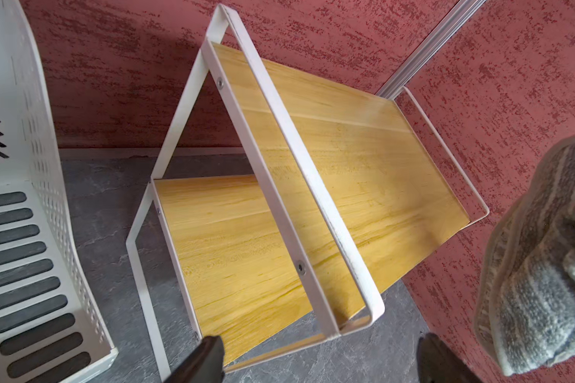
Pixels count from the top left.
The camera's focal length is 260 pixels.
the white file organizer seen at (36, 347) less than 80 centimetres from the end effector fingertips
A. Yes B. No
A. Yes

